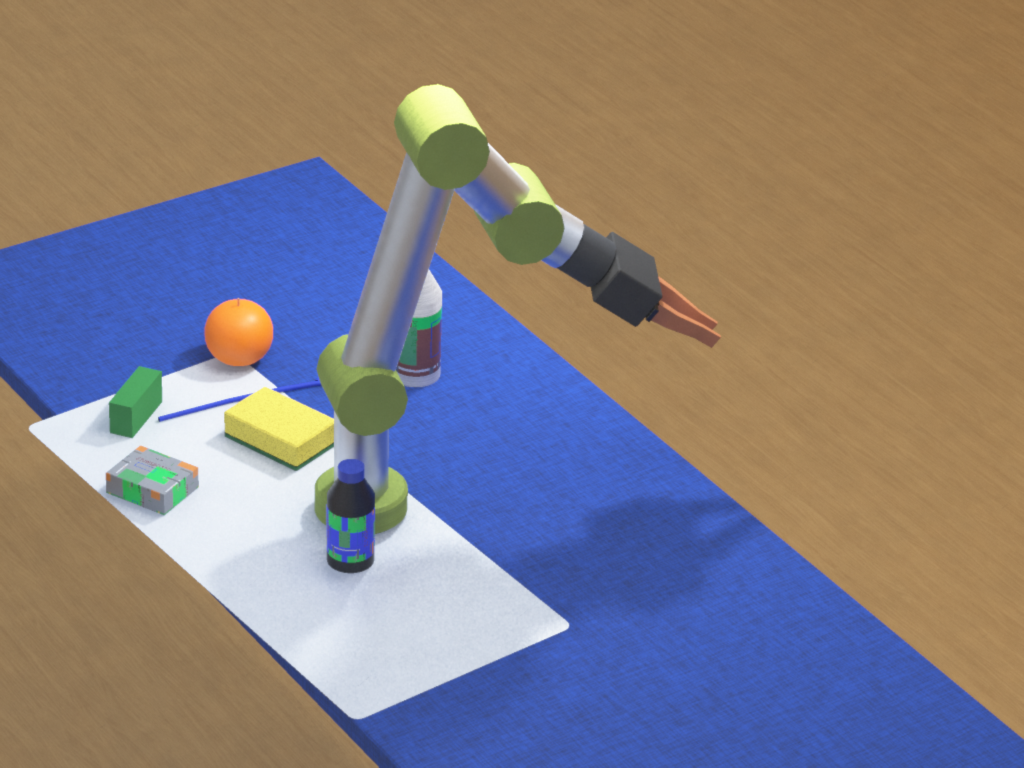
[INFO] the box at (152, 480) z distance from camera: 4.13 metres.
[INFO] the block at (135, 402) z distance from camera: 4.23 metres.
[INFO] the sponge at (279, 428) z distance from camera: 4.21 metres.
[INFO] the spot at pixel (415, 370) z distance from camera: 4.35 metres.
[INFO] the bottle at (350, 519) z distance from camera: 4.00 metres.
[INFO] the spot at pixel (372, 353) z distance from camera: 3.99 metres.
